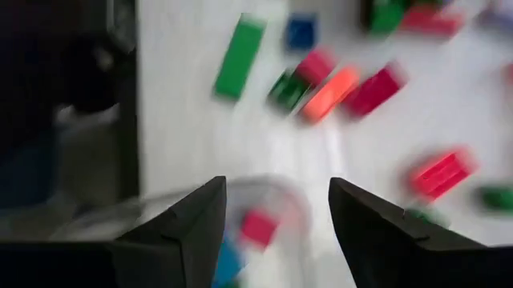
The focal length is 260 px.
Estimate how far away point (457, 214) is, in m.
0.293
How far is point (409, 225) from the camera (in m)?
0.065
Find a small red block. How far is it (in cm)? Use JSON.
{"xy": [259, 226], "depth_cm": 24.8}
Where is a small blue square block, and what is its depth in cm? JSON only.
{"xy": [300, 34], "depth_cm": 28.2}
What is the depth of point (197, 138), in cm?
28.1
